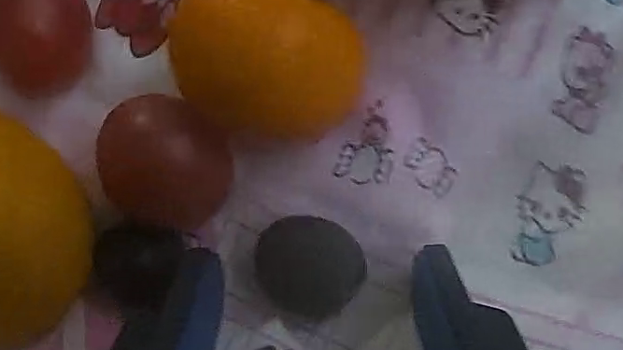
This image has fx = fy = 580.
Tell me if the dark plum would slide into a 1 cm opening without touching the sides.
No
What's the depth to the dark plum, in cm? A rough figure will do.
12 cm
